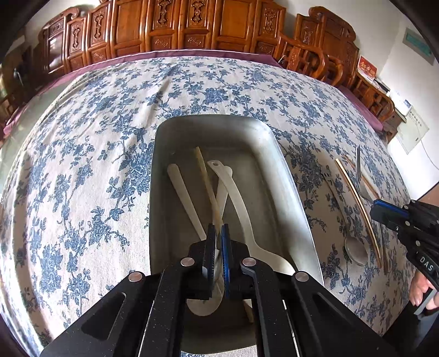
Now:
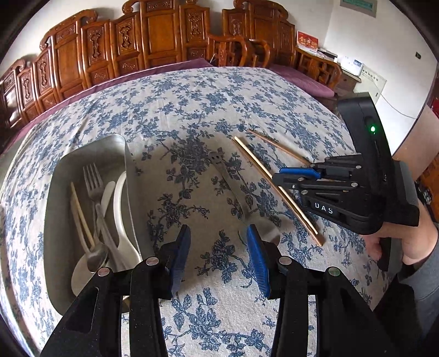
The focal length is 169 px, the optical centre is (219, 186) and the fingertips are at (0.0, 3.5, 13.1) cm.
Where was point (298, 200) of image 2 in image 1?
[374, 230]
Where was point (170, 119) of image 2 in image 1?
[278, 117]
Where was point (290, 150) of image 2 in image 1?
[368, 183]
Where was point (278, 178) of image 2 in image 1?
[377, 211]
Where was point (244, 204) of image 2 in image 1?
[346, 224]
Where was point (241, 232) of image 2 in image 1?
[346, 248]
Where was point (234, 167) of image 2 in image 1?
[339, 189]
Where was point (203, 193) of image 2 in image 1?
[321, 207]
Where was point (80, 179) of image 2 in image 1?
[179, 152]
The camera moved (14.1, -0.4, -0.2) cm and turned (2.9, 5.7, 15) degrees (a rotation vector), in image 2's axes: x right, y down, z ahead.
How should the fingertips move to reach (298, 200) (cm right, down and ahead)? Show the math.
Match in image 1: (374, 230)
Lens distortion: too large to triangulate
Depth by eye ≈ 21.2 cm
Right of the camera ≈ 10.9 cm
Down from the camera ≈ 1.9 cm
Offset = (right, down, depth) − fingertips = (10.9, 1.9, 21.2) − (0.0, 3.5, 13.1) = (10.9, -1.6, 8.1) cm
If I closed now, would that point be between the fingertips? no
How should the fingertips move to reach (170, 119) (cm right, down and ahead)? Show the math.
Match in image 1: (278, 117)
Lens distortion: too large to triangulate
Depth by eye ≈ 29.8 cm
Right of the camera ≈ -9.4 cm
Down from the camera ≈ -13.0 cm
Offset = (right, down, depth) − fingertips = (-9.4, -13.0, 29.8) − (0.0, 3.5, 13.1) = (-9.4, -16.5, 16.7) cm
If I closed now, would that point be between the fingertips? no
